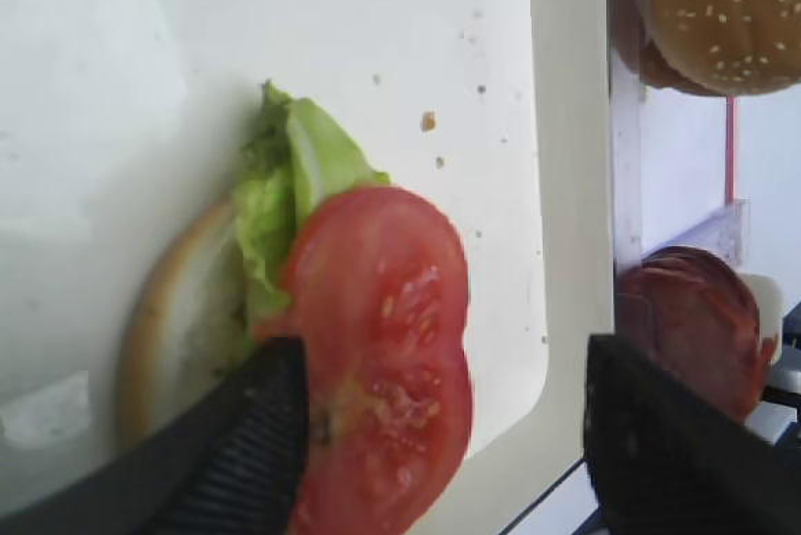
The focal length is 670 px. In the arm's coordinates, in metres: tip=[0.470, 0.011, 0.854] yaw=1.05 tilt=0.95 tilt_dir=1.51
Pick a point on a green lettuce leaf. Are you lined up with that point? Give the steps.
Green lettuce leaf: at (301, 159)
Spot straight below the gripper: (327, 362)
Gap right in the image ≈ -0.005 m
Gap up in the image ≈ 0.042 m
Image right, in the arm's axes = (cos(yaw), sin(yaw)) = (cos(1.05), sin(1.05)) = (0.498, 0.867)
Image up, in the arm's axes = (-sin(yaw), cos(yaw)) = (-0.867, 0.498)
Move = gap right · image right + gap up · image up = -0.005 · (0.498, 0.867) + 0.042 · (-0.867, 0.498) = (-0.039, 0.017) m
Goal = tip + move = (0.470, 0.011) + (-0.039, 0.017) = (0.431, 0.028) m
Distance to move = √((-0.039)² + 0.017²) = 0.043 m
Lined up (within 0.02 m)? 0.043 ≥ 0.02, so no
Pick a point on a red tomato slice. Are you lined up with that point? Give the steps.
Red tomato slice: at (376, 281)
Spot straight below the gripper: (327, 362)
Gap right in the image ≈ 0.011 m
Gap up in the image ≈ 0.015 m
Image right, in the arm's axes = (cos(yaw), sin(yaw)) = (cos(1.05), sin(1.05)) = (0.498, 0.867)
Image up, in the arm's axes = (-sin(yaw), cos(yaw)) = (-0.867, 0.498)
Move = gap right · image right + gap up · image up = 0.011 · (0.498, 0.867) + 0.015 · (-0.867, 0.498) = (-0.008, 0.017) m
Goal = tip + move = (0.470, 0.011) + (-0.008, 0.017) = (0.462, 0.028) m
Distance to move = √((-0.008)² + 0.017²) = 0.019 m
Lined up (within 0.02 m)? 0.019 < 0.02, so yes
